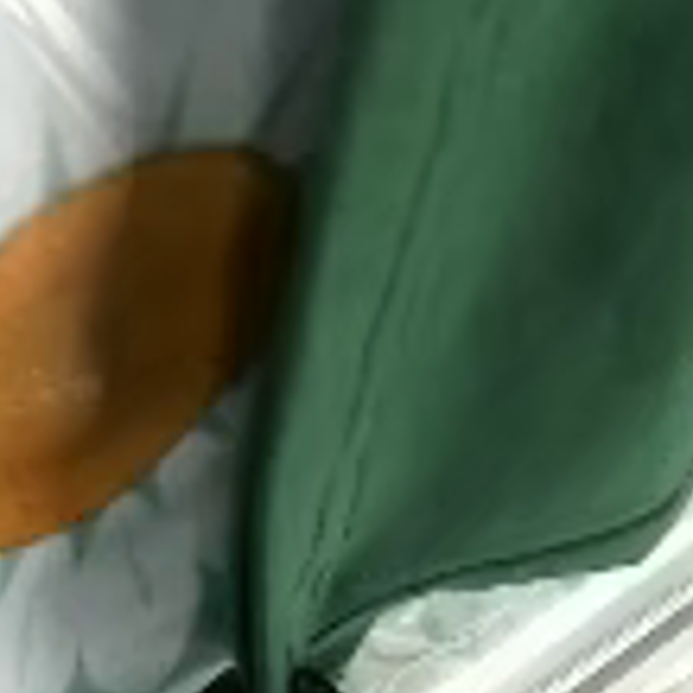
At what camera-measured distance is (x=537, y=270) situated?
138 mm

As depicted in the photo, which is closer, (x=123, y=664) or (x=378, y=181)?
(x=378, y=181)

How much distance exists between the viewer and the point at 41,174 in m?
0.08

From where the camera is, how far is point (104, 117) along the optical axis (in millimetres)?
83

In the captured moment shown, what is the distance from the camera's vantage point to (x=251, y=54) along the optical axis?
88mm

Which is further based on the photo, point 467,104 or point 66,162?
point 467,104

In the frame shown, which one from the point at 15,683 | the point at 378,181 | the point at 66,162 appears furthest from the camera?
the point at 15,683

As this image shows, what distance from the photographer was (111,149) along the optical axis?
8.5 centimetres

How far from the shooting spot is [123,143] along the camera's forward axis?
86mm

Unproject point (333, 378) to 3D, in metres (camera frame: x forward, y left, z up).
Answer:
(0.121, 0.001, -0.003)

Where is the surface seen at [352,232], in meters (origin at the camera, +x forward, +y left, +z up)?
(0.107, 0.000, 0.008)

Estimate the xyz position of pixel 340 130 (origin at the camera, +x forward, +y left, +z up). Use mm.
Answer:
(98, 0, 14)

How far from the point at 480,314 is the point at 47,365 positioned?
5.0 cm

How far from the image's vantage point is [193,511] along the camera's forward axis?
12.5 cm

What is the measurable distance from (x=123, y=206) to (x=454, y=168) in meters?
0.03

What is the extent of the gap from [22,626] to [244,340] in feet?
0.10

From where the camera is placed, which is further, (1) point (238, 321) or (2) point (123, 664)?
(2) point (123, 664)

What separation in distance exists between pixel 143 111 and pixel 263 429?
40mm

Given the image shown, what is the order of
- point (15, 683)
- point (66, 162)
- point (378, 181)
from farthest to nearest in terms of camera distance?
point (15, 683) → point (378, 181) → point (66, 162)

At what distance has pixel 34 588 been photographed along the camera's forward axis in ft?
0.38

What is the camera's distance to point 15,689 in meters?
0.13
